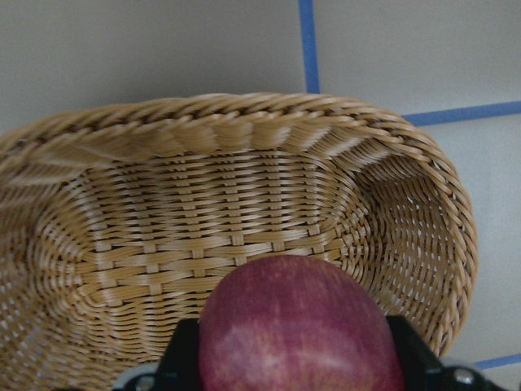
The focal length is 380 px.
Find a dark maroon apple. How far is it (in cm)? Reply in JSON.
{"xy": [288, 323], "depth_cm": 12.3}
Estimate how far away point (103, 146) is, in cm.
21.4
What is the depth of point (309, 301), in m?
0.129
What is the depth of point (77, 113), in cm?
18.9
